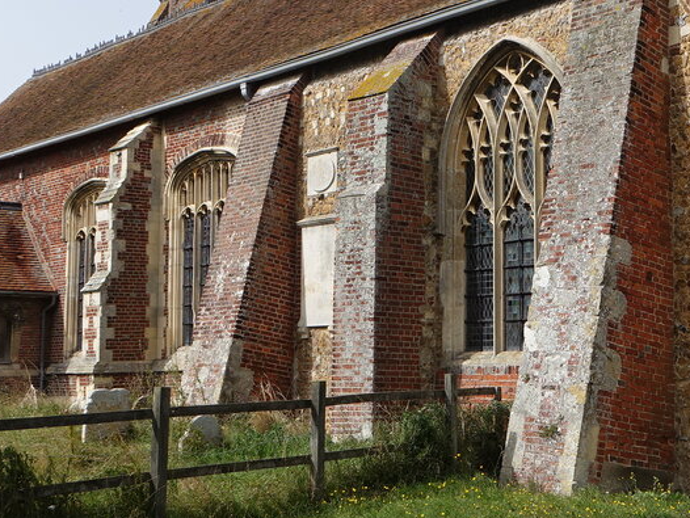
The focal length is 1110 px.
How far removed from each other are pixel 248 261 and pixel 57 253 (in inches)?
364

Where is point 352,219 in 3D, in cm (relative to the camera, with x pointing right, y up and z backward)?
(11, 54, -1534)

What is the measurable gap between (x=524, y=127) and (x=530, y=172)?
2.00 feet

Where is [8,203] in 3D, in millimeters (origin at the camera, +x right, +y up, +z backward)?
(-7594, 1307, -26968)

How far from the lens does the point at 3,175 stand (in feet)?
91.3

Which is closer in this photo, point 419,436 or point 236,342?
point 419,436

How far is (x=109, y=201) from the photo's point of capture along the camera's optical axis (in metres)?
21.2

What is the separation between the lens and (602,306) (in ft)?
37.4

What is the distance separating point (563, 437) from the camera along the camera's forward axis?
11.3 m

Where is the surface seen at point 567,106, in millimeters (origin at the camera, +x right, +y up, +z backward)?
(2573, 1768, -12679)

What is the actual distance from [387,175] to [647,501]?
6004 mm

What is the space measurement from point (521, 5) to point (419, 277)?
391 cm

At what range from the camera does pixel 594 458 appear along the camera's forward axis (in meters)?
11.2

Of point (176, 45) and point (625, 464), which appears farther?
point (176, 45)

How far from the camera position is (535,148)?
1411 cm

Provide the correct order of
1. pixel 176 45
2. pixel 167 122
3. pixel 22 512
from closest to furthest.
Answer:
pixel 22 512 < pixel 167 122 < pixel 176 45

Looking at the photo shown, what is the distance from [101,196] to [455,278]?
8.82m

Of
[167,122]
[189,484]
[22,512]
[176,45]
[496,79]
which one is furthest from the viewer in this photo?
[176,45]

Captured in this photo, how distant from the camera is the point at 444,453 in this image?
12348 millimetres

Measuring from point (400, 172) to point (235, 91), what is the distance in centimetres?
546

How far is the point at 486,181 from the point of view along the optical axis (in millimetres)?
15130

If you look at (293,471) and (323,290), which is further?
(323,290)

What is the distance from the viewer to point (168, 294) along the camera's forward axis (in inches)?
857
